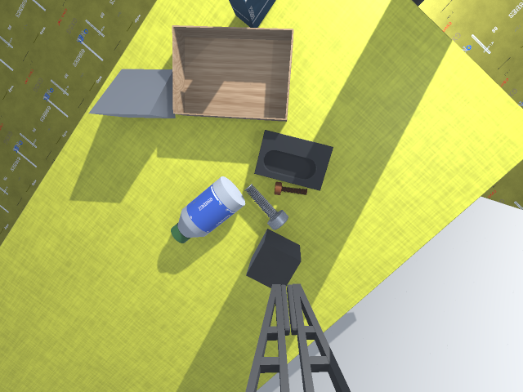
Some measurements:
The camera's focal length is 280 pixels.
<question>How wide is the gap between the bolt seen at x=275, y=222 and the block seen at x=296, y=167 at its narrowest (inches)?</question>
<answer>0.6 inches</answer>
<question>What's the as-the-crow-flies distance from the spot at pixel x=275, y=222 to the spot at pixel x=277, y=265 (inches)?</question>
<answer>2.4 inches</answer>
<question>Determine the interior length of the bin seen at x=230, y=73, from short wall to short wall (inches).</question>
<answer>5.8 inches</answer>
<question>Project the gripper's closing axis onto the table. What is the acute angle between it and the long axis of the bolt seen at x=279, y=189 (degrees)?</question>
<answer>7 degrees</answer>
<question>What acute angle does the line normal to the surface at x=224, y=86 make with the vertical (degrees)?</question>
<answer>0 degrees</answer>
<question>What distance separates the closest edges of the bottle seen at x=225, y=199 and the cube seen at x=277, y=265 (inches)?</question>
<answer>2.1 inches</answer>
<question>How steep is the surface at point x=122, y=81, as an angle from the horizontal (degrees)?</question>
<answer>49 degrees</answer>
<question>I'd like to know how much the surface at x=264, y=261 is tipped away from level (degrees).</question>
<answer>0 degrees</answer>
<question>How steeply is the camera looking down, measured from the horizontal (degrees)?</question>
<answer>76 degrees</answer>
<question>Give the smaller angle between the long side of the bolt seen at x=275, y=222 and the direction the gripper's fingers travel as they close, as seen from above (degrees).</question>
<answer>49 degrees</answer>
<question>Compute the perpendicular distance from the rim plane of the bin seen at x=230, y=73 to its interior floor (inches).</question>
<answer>1.5 inches</answer>
